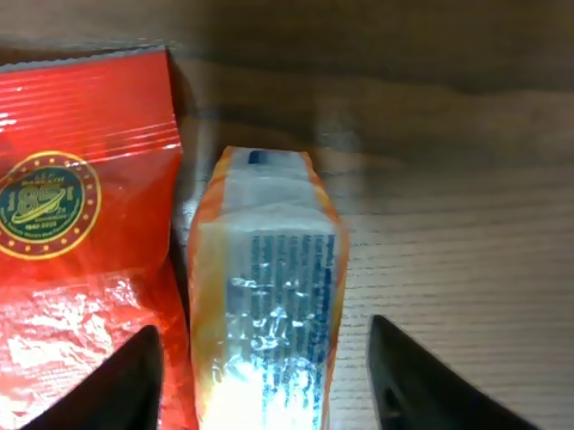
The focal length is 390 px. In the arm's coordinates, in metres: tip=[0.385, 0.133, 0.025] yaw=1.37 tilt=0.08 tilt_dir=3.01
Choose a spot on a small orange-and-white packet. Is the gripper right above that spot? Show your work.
Small orange-and-white packet: pixel (266, 300)
Going straight down, the gripper lands at: (255, 355)
Gap right in the image ≈ 0.002 m
Gap up in the image ≈ 0.027 m
Image right, in the arm's axes = (cos(yaw), sin(yaw)) = (cos(1.37), sin(1.37)) = (0.199, 0.980)
Image up, in the arm's axes = (-sin(yaw), cos(yaw)) = (-0.980, 0.199)
Move = gap right * image right + gap up * image up = 0.002 * (0.199, 0.980) + 0.027 * (-0.980, 0.199) = (-0.026, 0.007) m
New position = tip + move = (0.385, 0.133) + (-0.026, 0.007) = (0.359, 0.140) m
Distance to move = sqrt((-0.026)^2 + 0.007^2) = 0.027 m
Lined up (within 0.02 m)? 0.027 >= 0.02, so no
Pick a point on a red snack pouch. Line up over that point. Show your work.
Red snack pouch: pixel (10, 240)
Going straight down, the gripper lands at: (255, 355)
Gap right in the image ≈ -0.060 m
Gap up in the image ≈ 0.027 m
Image right, in the arm's axes = (cos(yaw), sin(yaw)) = (cos(1.37), sin(1.37)) = (0.199, 0.980)
Image up, in the arm's axes = (-sin(yaw), cos(yaw)) = (-0.980, 0.199)
Move = gap right * image right + gap up * image up = -0.060 * (0.199, 0.980) + 0.027 * (-0.980, 0.199) = (-0.038, -0.053) m
New position = tip + move = (0.385, 0.133) + (-0.038, -0.053) = (0.347, 0.080) m
Distance to move = sqrt((-0.038)^2 + (-0.053)^2) = 0.065 m
Lined up before moving (within 0.02 m)? 0.065 >= 0.02, so no
